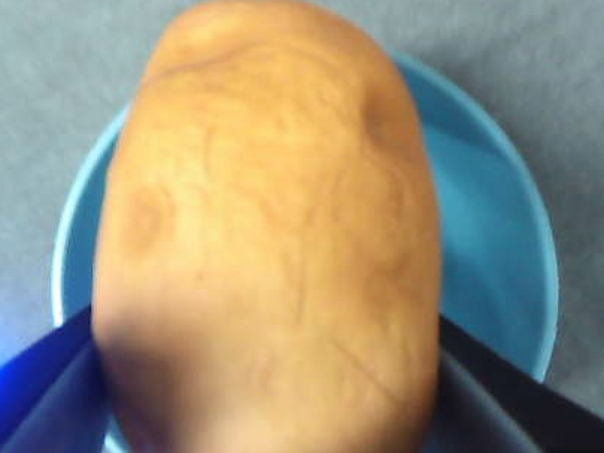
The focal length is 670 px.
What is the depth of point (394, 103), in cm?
10.2
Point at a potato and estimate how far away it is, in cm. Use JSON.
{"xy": [270, 257], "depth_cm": 8.4}
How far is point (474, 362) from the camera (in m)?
0.10
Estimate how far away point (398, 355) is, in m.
0.09
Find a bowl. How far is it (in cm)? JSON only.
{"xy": [494, 212], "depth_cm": 17.3}
